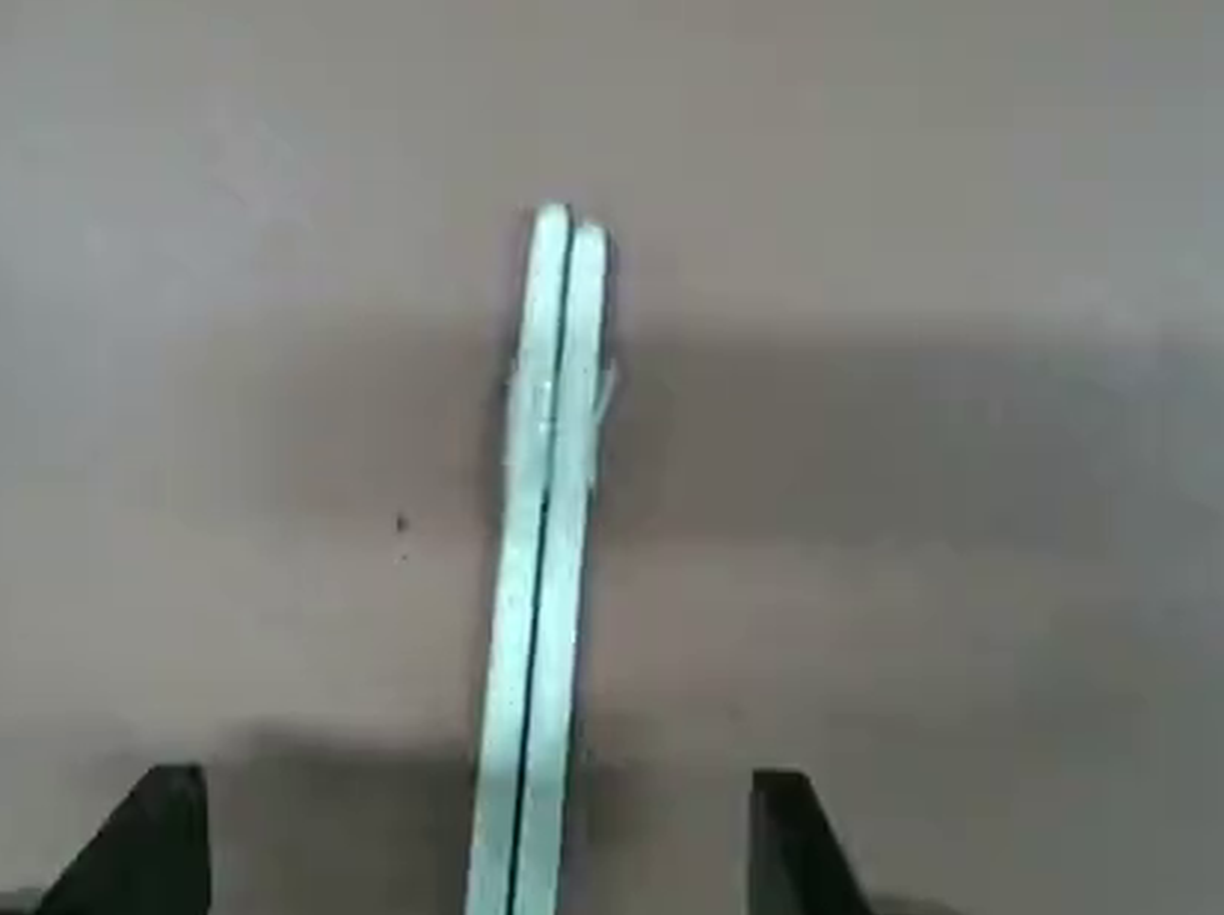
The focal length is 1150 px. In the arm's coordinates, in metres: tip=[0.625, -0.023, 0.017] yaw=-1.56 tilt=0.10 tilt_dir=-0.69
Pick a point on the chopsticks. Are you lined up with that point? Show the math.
Chopsticks: at (543, 596)
Where the gripper would land: (484, 770)
Offset right in the image ≈ 0.009 m
Offset up in the image ≈ 0.026 m
Image right, in the arm's axes = (cos(yaw), sin(yaw)) = (cos(-1.56), sin(-1.56)) = (0.011, -1.000)
Image up, in the arm's axes = (-sin(yaw), cos(yaw)) = (1.000, 0.011)
Move = offset right * image right + offset up * image up = 0.009 * (0.011, -1.000) + 0.026 * (1.000, 0.011) = (0.026, -0.009) m
Goal = tip + move = (0.625, -0.023) + (0.026, -0.009) = (0.651, -0.032) m
Length of the move = sqrt(0.026^2 + (-0.009)^2) = 0.028 m
Lined up (within 0.02 m)? 0.028 >= 0.02, so no
